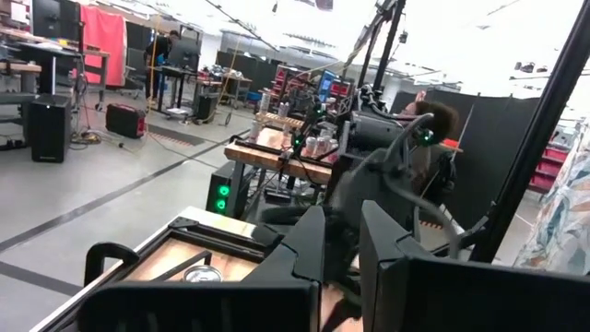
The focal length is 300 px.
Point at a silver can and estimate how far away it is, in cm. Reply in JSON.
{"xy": [199, 273], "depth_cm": 39.8}
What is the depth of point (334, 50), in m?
5.058
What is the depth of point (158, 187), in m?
2.999
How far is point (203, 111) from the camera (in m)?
5.547
